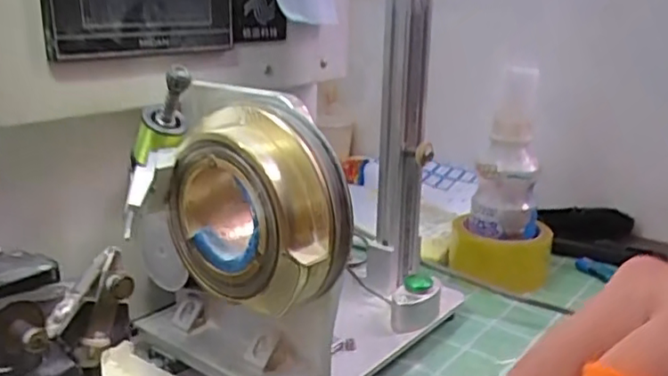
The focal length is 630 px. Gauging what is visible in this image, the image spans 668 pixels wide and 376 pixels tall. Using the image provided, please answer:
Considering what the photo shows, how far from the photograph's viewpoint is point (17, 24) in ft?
1.119

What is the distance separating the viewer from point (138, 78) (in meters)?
0.398

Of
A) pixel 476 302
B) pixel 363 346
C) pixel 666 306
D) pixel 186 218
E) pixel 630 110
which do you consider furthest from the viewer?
pixel 630 110

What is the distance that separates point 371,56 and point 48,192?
1.640 feet

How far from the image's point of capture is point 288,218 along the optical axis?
0.322m

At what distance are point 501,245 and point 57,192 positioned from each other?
1.281ft

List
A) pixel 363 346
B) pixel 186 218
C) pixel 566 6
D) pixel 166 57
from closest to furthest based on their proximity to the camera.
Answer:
pixel 186 218 < pixel 166 57 < pixel 363 346 < pixel 566 6

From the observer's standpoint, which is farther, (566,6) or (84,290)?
(566,6)

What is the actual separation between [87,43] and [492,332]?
378 millimetres

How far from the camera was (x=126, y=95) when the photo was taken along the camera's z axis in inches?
15.49

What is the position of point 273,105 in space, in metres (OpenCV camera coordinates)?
(-0.033, -0.045, 0.349)

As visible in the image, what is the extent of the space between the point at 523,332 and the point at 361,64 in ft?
1.366

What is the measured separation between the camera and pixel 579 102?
2.551 feet

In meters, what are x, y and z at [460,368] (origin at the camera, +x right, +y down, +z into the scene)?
(0.096, 0.137, 0.481)

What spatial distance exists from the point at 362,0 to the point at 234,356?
0.397 meters

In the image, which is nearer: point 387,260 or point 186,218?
point 186,218

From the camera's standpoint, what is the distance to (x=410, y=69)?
50.4cm

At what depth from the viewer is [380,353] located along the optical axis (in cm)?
45.7

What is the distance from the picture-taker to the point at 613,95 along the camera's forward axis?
79.4 cm

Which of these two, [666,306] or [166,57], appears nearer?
[666,306]

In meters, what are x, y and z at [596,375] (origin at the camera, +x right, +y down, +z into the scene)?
(0.062, 0.044, 0.149)

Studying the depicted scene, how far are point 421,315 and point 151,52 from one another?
0.274 meters

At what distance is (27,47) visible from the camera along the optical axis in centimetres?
34.9
